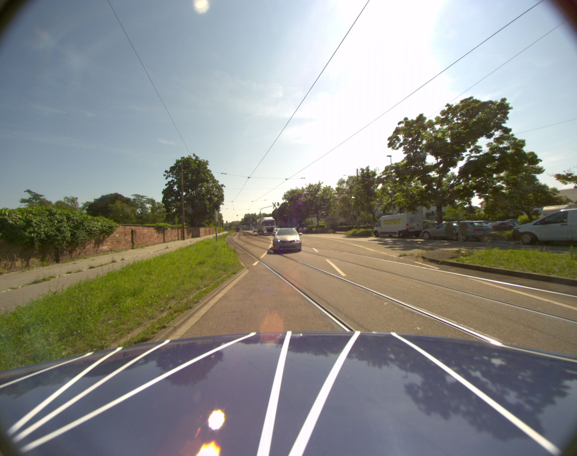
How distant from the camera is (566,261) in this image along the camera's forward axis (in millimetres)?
5906

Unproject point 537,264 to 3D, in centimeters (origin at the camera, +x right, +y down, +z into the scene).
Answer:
(716, 99, 585)

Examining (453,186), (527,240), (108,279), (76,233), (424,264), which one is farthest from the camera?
(453,186)

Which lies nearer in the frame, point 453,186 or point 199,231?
point 453,186

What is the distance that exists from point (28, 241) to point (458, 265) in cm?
1617

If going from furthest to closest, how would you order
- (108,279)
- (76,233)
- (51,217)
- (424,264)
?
(76,233) → (51,217) → (424,264) → (108,279)

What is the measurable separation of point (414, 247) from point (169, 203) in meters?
42.9

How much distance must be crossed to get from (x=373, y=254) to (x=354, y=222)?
37.2m

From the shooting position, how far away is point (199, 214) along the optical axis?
3757cm

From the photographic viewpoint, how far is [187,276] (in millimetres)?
6677

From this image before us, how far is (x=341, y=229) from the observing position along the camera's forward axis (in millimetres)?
46991

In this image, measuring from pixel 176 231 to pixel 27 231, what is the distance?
68.0 feet

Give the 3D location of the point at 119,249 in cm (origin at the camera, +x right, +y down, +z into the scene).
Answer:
(-1262, 143, 1507)

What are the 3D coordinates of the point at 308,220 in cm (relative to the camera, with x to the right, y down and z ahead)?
(647, -333, 7017)

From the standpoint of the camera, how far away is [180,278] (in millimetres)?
6457

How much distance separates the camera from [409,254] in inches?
399

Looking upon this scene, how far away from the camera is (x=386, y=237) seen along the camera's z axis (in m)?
23.8

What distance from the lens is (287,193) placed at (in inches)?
2764

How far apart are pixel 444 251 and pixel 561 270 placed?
5.46 meters

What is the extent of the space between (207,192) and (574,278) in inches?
1588

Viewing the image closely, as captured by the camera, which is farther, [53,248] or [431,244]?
[431,244]

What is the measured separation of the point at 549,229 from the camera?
10.7 meters

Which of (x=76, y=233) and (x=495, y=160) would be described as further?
(x=495, y=160)
